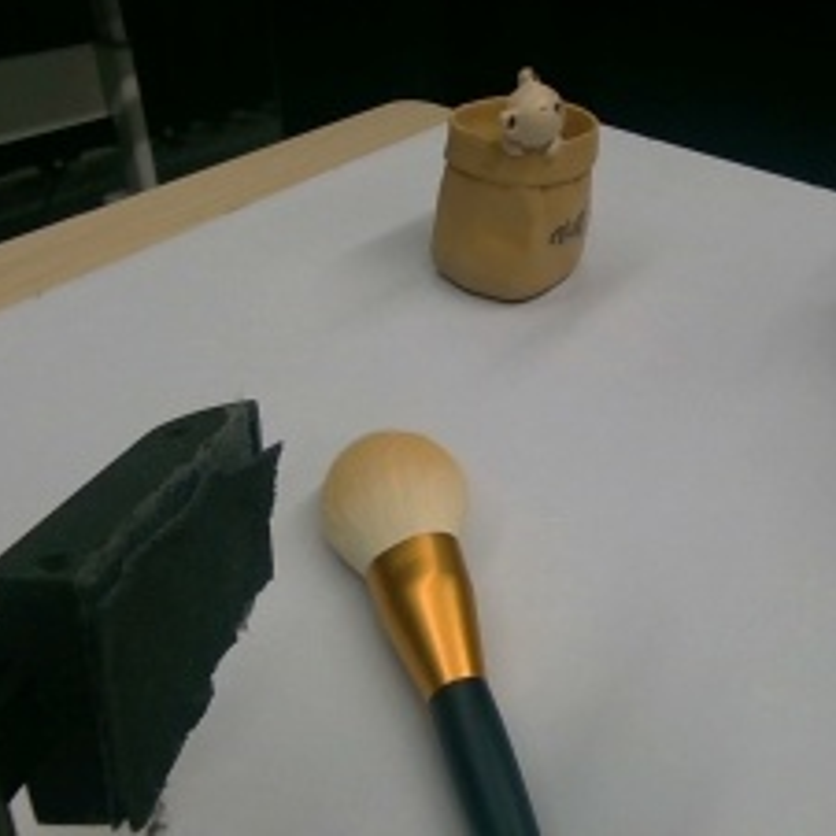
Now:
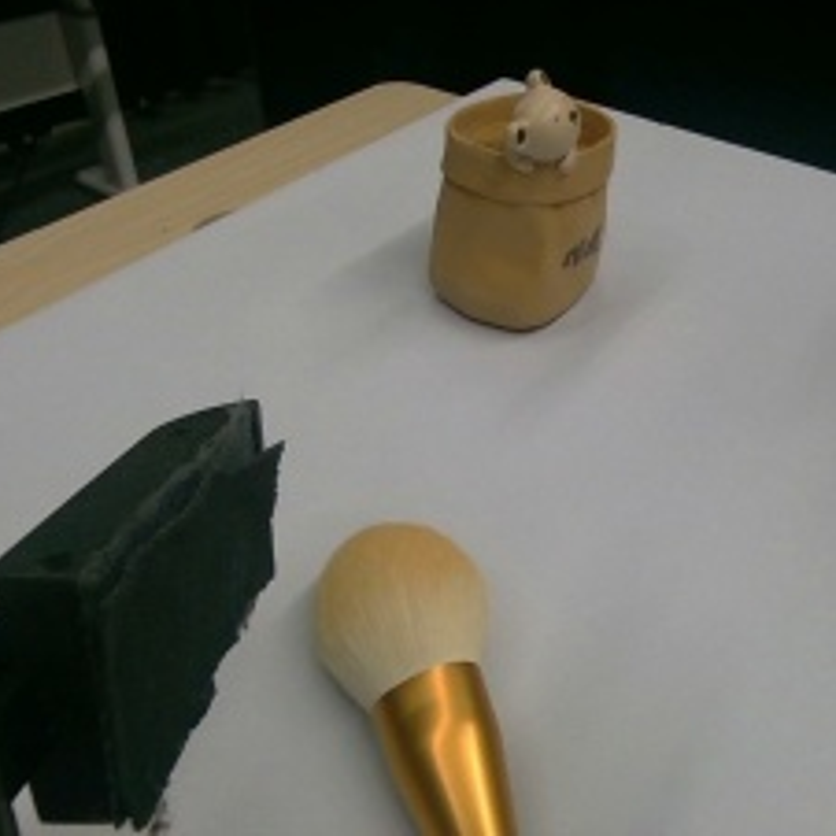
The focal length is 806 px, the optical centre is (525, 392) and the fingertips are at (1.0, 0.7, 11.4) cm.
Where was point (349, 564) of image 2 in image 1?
[351, 457]
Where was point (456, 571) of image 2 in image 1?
[442, 465]
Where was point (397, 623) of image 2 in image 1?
[390, 499]
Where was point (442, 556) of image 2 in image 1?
[430, 453]
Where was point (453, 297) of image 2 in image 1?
[451, 272]
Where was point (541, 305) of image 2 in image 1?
[531, 277]
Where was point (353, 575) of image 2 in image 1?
[354, 465]
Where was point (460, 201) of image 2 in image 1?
[460, 184]
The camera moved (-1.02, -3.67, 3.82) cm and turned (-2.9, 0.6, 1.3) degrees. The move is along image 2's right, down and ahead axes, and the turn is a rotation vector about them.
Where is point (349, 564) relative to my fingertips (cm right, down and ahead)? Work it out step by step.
In image 1: (351, 457)
Lens distortion: small
Without the rotation = (351, 457) rotated by (2.9, -0.6, -1.3) degrees = (344, 420)
Shift in y = 420 - 564 = -144 px
Pixels from centre = 420 - 392 = 28 px
Depth = (focal length * move down - pixels from centre * move ahead) / shift = (806 * (-3.67) - 28 * 3.82) / (-144) = (-2958.02 - 106.96) / (-144) = -3064.98 / (-144) = 21.3 cm
Right of the camera = (x - centre x) * depth / focal length = (349 - 525) * 21.3 / 806 = -4.7 cm
Down from the camera = (y - centre y) * depth / focal length = (564 - 392) * 21.3 / 806 = 4.5 cm
Offset = (right, down, depth) - fingertips = (-4.7, 4.5, 21.3) - (1.0, 0.7, 11.4) = (-5.7, 3.8, 9.9) cm
Between the fingers? no
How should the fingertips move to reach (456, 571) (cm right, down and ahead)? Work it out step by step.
In image 1: (442, 465)
Lens distortion: small
Without the rotation = (442, 465) rotated by (2.9, -0.6, -1.3) degrees = (435, 426)
Shift in y = 426 - 571 = -145 px
Pixels from centre = 426 - 392 = 34 px
Depth = (focal length * move down - pixels from centre * move ahead) / shift = (806 * (-3.67) - 34 * 3.82) / (-145) = (-2958.02 - 129.88) / (-145) = -3087.9 / (-145) = 21.3 cm
Right of the camera = (x - centre x) * depth / focal length = (456 - 525) * 21.3 / 806 = -1.8 cm
Down from the camera = (y - centre y) * depth / focal length = (571 - 392) * 21.3 / 806 = 4.7 cm
Offset = (right, down, depth) - fingertips = (-1.8, 4.7, 21.3) - (1.0, 0.7, 11.4) = (-2.8, 4.0, 9.9) cm
Between the fingers? no
